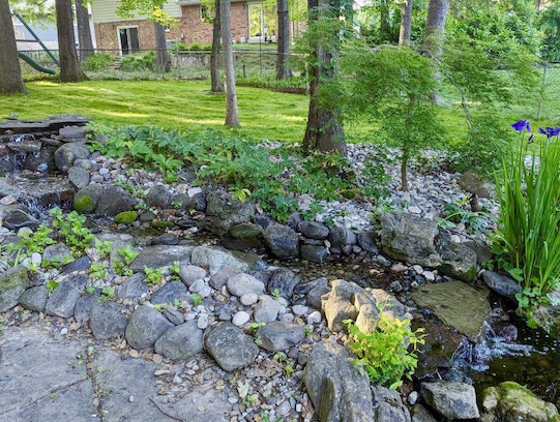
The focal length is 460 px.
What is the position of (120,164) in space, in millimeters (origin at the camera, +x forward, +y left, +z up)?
(5005, 1729, 500)

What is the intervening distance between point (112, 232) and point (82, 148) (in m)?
1.57

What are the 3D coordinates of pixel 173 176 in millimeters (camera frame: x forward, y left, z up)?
(4755, 1101, 359)

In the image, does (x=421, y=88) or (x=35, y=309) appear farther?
(x=421, y=88)

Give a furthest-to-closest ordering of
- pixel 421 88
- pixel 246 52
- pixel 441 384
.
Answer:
pixel 246 52
pixel 421 88
pixel 441 384

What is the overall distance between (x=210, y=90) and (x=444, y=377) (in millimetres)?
9289

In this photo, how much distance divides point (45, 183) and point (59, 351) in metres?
2.81

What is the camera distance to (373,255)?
12.8ft

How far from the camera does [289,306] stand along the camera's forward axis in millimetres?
2922

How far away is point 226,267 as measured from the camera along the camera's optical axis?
3195 millimetres

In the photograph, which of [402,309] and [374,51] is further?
[374,51]

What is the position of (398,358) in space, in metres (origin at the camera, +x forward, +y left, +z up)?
(2.23, -0.58, -0.72)

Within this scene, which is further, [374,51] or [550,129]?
[374,51]

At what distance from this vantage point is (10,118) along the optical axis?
634cm

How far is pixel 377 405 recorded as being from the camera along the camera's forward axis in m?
2.10

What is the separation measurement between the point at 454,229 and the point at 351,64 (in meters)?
1.74

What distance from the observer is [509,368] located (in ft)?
8.86

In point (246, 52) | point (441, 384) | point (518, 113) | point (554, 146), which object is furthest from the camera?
point (246, 52)

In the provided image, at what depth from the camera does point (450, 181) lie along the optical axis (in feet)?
17.0

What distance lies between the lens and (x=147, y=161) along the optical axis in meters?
5.00

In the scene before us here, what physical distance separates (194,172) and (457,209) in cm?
269

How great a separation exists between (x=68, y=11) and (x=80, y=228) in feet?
34.5

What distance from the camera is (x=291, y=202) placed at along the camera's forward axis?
428 centimetres
